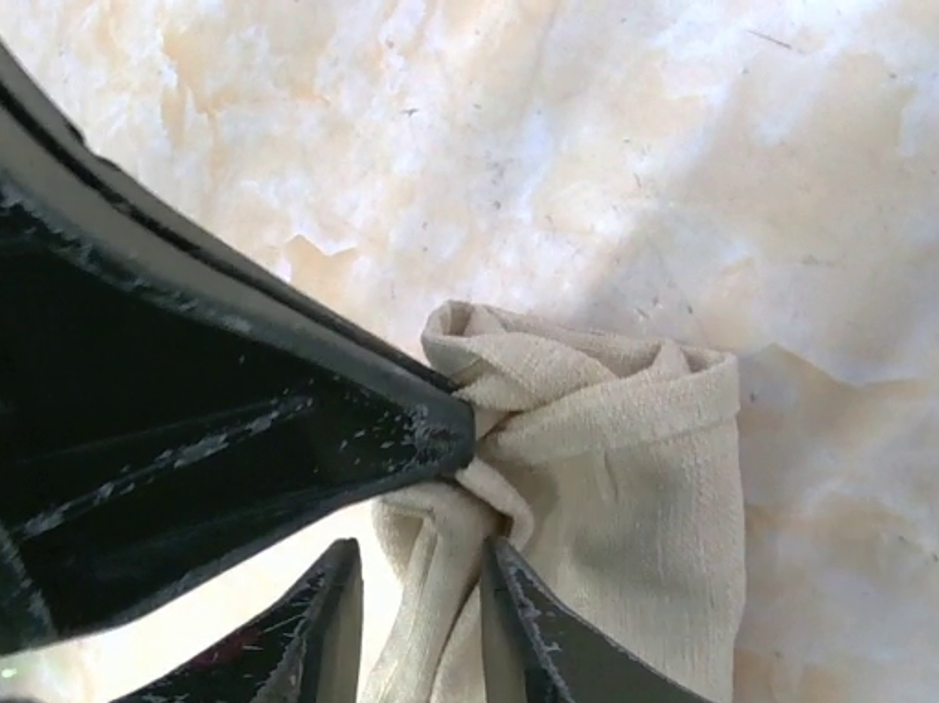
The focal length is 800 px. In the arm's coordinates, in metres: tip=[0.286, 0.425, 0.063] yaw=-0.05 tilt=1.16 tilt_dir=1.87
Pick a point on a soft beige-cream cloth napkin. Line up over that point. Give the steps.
Soft beige-cream cloth napkin: pixel (601, 476)
Spot straight below the gripper: (461, 556)
Error right in the image ≈ 0.029 m
Error up in the image ≈ 0.014 m
Image right, in the arm's axes = (cos(yaw), sin(yaw)) = (cos(-0.05), sin(-0.05)) = (0.999, -0.050)
Image up, in the arm's axes = (-sin(yaw), cos(yaw)) = (0.050, 0.999)
Move = error right · image right + error up · image up = 0.029 · (0.999, -0.050) + 0.014 · (0.050, 0.999) = (0.030, 0.013) m
New position = tip + move = (0.286, 0.425) + (0.030, 0.013) = (0.316, 0.438) m
Distance to move = √(0.030² + 0.013²) = 0.033 m
Lined up already (within 0.02 m)? 0.033 ≥ 0.02, so no
